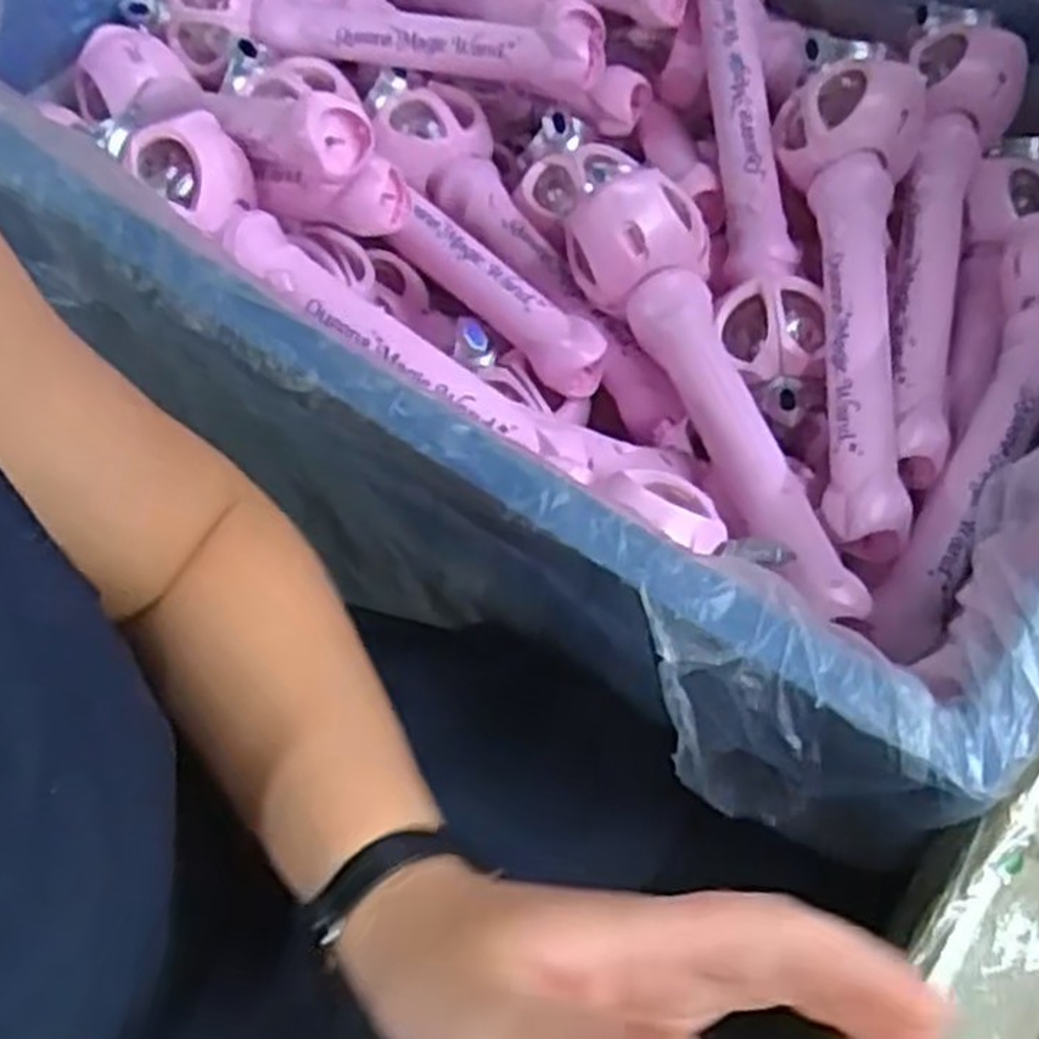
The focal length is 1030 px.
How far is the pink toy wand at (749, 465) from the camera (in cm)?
60.7
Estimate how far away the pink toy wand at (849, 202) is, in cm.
61.1
